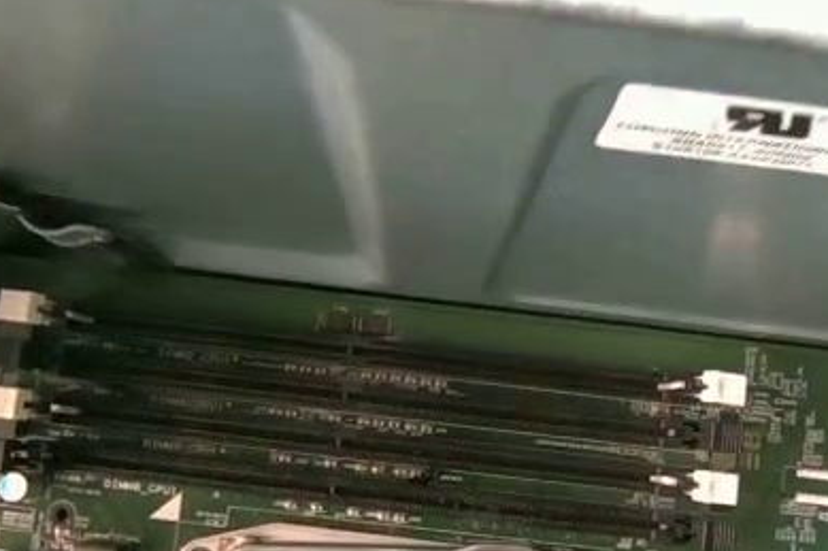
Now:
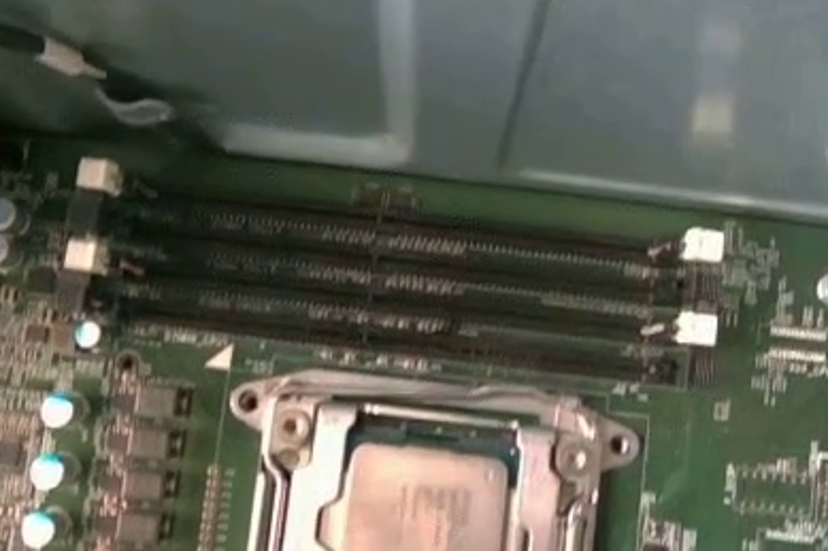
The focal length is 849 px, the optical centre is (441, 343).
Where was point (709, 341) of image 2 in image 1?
[730, 501]
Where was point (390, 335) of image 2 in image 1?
[362, 483]
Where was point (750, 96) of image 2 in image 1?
[788, 257]
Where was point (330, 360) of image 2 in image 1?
[294, 511]
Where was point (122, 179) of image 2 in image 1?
[51, 309]
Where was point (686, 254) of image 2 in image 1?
[704, 395]
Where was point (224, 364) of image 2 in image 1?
[172, 516]
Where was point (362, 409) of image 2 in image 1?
out of view
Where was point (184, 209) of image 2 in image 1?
[126, 336]
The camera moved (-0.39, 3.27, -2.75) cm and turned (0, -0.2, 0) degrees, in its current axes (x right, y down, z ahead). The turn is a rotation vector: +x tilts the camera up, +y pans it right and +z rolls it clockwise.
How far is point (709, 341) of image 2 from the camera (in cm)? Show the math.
Same point in image 1: (730, 501)
Lens distortion: small
With the camera's turn undone = (730, 501) rotated by (0, 0.2, 0) degrees = (733, 501)
Shift in y = 501 - 341 = 160 px
Pixels from centre = 501 - 343 = 158 px
Depth = (focal length * move down - pixels from centre * move ahead) / shift = (849 * 3.27 - 158 * (-2.75)) / 160 = (2776.23 - (-434.5)) / 160 = 3210.73 / 160 = 20.1 cm
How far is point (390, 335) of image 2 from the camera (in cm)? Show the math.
Same point in image 1: (362, 483)
Lens distortion: small
With the camera's turn undone = (362, 483) rotated by (0, 0.2, 0) degrees = (365, 483)
Shift in y = 483 - 335 = 148 px
Pixels from centre = 483 - 343 = 140 px
Depth = (focal length * move down - pixels from centre * move ahead) / shift = (849 * 3.27 - 140 * (-2.75)) / 148 = (2776.23 - (-385)) / 148 = 3161.23 / 148 = 21.4 cm
